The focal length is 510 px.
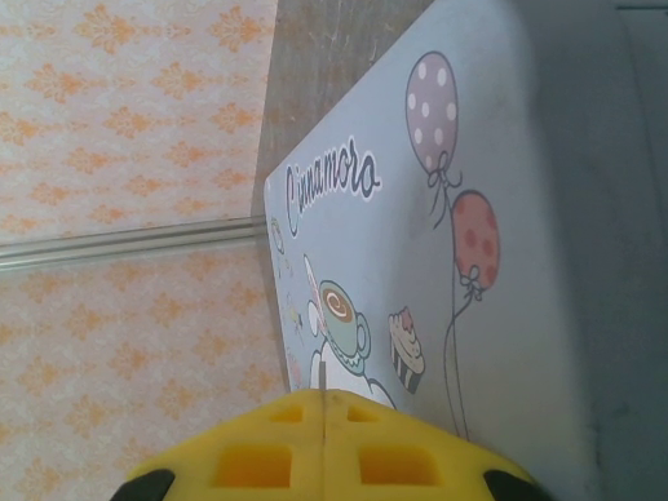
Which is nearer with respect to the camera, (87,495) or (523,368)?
(523,368)

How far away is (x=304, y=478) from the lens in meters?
0.064

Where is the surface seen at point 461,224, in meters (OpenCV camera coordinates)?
(0.018, -0.004, 0.070)

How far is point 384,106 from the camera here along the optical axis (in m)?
0.088

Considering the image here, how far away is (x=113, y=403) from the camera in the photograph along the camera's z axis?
29.16 inches

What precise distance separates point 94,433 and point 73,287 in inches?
8.96

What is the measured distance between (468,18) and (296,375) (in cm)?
16.2

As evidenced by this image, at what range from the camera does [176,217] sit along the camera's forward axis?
82.2 cm

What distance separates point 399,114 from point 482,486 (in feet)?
0.183

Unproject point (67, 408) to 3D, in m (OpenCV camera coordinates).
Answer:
(-0.381, 0.226, 0.725)

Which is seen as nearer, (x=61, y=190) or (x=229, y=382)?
(x=61, y=190)

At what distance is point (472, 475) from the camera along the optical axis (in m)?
0.064

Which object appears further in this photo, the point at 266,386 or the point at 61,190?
the point at 266,386

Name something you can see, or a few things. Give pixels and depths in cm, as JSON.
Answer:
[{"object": "tin", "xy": [491, 242], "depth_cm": 6.4}]

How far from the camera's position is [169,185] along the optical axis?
2.410ft

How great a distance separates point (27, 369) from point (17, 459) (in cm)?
11.9

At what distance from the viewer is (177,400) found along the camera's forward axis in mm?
760

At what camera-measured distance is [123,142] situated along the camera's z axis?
62.4cm
